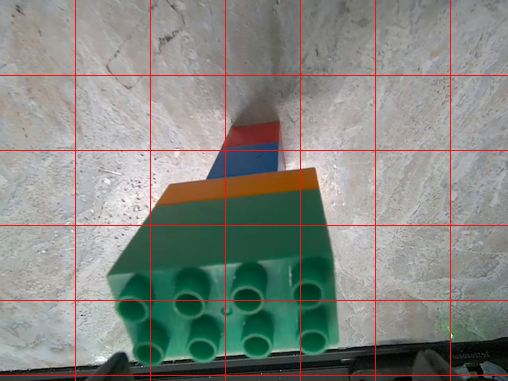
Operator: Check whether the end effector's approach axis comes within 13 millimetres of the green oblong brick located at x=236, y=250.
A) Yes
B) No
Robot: B) No
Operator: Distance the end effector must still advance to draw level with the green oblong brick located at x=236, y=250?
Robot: 13 millimetres
